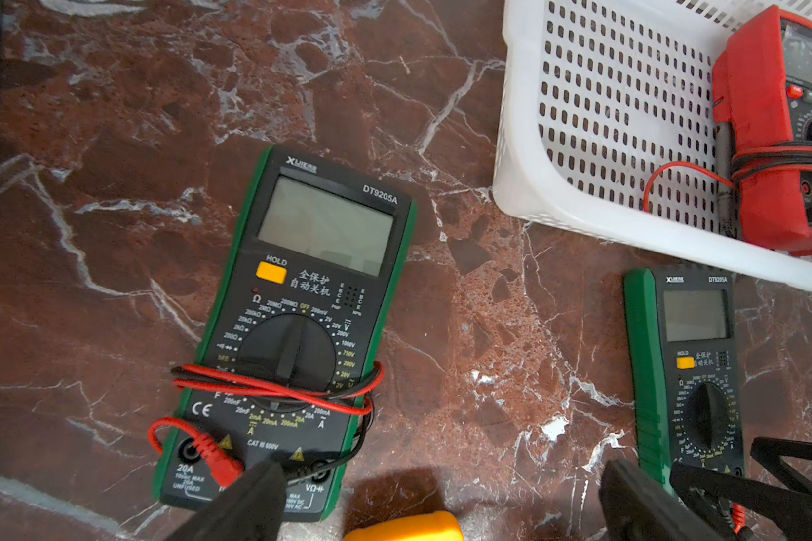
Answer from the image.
Considering the green multimeter at column 678, row 299 and the red multimeter at column 777, row 71, which is farther from the gripper's fingertip position?
red multimeter

Work out the camera-relative left/right, up/down and forward/back move that takes the white perforated basket at column 609, row 60 to the spot where the red multimeter at column 777, row 71 is. (in centimeters)
right 11.4 / down 2.0 / back 2.0

